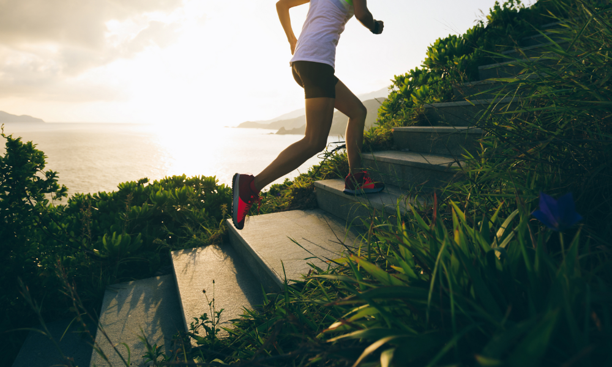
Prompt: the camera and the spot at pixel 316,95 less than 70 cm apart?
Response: no

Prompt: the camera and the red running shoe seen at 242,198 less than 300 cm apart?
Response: yes

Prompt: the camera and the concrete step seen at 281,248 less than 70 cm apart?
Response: no

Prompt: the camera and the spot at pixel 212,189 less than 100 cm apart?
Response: no

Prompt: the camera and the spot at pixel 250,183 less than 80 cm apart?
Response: no

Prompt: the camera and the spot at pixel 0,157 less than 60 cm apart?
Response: no

